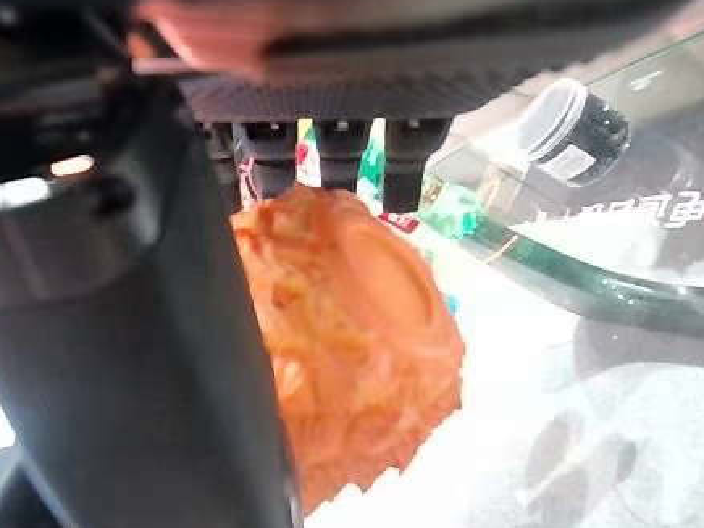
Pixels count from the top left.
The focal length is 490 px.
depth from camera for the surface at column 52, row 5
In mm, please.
45 millimetres
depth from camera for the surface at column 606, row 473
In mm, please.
302 millimetres
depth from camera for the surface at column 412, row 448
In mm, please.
105 millimetres
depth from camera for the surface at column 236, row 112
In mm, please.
71 millimetres
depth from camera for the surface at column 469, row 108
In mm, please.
82 millimetres
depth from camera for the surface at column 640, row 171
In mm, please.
397 millimetres
